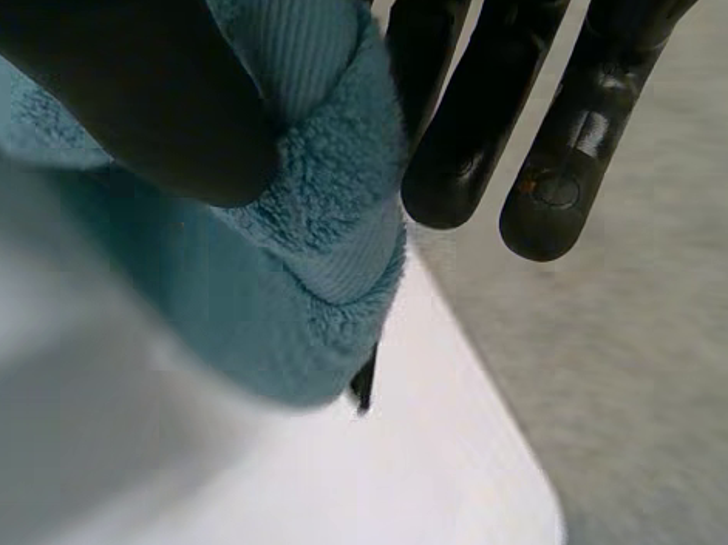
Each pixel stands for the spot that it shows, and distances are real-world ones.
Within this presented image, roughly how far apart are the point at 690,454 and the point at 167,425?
0.511m

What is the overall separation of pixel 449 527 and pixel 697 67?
0.432m

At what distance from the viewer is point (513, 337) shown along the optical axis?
0.640 metres

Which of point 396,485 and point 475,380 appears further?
point 475,380

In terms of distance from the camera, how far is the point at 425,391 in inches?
21.21

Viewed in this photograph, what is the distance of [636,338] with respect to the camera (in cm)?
58.9

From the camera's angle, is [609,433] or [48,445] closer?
[48,445]

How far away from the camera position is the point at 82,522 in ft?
0.841

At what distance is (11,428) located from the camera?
24.6 centimetres

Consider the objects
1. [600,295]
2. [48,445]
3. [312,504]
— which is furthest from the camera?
[600,295]

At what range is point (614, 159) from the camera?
0.559 metres

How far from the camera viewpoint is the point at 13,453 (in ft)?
0.801

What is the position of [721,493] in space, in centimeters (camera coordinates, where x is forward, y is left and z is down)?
(59.0, -33.8, 20.9)

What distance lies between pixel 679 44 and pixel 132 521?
0.540 metres

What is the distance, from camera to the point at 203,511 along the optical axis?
0.303 m

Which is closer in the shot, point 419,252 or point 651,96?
point 651,96

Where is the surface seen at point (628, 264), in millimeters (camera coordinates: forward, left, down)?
(576, -248, -8)

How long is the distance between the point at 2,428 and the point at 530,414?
0.526 m

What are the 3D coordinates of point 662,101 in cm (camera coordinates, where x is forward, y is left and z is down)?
(53.1, -26.2, -15.1)

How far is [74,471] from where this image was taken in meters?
0.261

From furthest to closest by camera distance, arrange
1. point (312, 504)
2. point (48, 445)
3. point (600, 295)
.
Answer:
point (600, 295) → point (312, 504) → point (48, 445)

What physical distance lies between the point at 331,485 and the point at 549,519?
33.3 centimetres

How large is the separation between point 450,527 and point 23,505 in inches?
12.80
